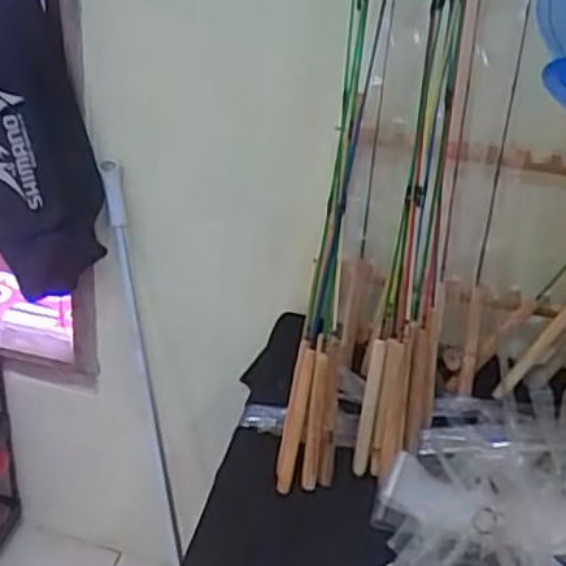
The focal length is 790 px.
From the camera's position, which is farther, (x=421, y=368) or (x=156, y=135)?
(x=156, y=135)

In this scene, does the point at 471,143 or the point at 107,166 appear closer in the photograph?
the point at 471,143

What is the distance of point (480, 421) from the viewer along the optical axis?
107.1 centimetres

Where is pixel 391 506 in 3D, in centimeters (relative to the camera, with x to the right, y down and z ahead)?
(12.6, 26.2, 93.9)

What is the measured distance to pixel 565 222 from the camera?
109.1 centimetres

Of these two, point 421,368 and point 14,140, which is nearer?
point 421,368

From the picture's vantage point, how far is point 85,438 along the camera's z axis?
147.7cm

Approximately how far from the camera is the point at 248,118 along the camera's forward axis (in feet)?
4.21

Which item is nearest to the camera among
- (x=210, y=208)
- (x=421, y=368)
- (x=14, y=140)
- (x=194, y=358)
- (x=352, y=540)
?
(x=352, y=540)

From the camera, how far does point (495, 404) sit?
110.7cm

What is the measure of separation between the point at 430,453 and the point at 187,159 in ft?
2.43

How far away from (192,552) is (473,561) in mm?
311

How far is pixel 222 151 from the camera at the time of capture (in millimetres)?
1366

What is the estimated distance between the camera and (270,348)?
1.29 metres

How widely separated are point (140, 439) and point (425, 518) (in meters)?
0.67

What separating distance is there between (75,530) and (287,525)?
2.886 feet

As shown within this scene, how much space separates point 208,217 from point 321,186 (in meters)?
0.32

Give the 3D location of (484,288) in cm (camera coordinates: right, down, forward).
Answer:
(28.4, 0.8, 113.9)

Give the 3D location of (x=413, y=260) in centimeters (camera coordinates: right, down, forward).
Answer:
(17.2, -3.0, 106.0)

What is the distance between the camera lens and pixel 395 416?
3.252 ft

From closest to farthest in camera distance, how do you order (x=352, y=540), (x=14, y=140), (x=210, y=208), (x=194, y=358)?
(x=352, y=540)
(x=14, y=140)
(x=210, y=208)
(x=194, y=358)

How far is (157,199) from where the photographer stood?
1.57m

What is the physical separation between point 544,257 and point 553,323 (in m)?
0.09
